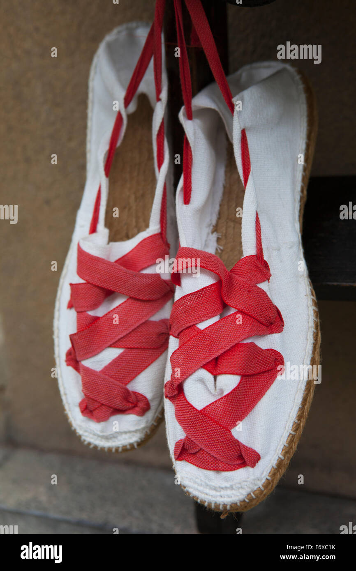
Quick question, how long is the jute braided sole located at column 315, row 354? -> Estimated 235 millimetres.
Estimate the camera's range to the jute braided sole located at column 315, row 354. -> It's 437 millimetres away.
